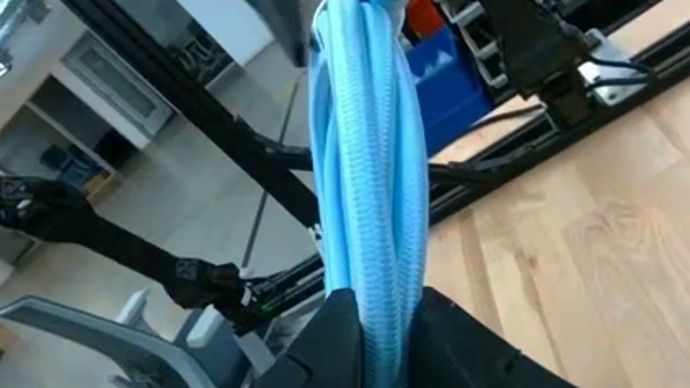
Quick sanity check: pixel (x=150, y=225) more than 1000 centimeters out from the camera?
no
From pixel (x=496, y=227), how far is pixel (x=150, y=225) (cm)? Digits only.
485.8
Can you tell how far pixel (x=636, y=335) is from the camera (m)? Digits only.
0.456
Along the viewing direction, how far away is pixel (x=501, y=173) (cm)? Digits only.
71.2
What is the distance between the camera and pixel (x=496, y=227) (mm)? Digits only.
674
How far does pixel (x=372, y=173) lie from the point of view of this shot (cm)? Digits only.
9.7
